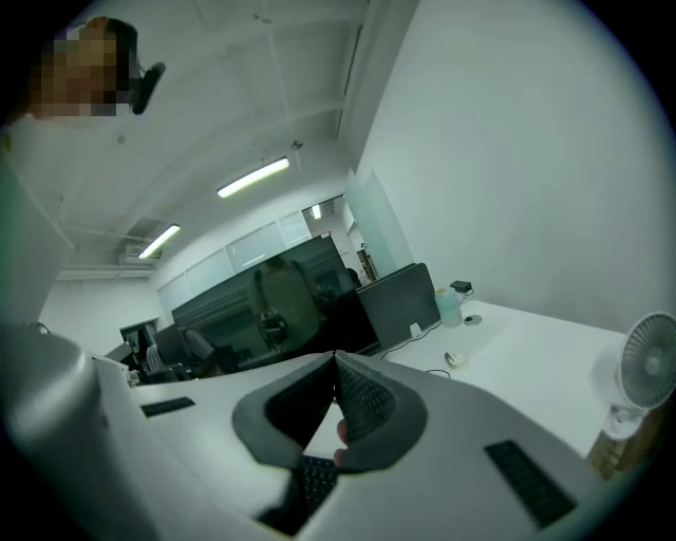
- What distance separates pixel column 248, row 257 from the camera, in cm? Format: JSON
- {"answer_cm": 268.5}
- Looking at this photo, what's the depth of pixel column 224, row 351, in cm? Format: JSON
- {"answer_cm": 39.3}
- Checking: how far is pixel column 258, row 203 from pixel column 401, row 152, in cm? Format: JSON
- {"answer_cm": 249.7}
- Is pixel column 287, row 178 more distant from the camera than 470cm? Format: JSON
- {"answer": false}
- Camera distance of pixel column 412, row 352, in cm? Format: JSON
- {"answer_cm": 46.7}
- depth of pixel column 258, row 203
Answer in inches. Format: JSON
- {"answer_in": 104.0}
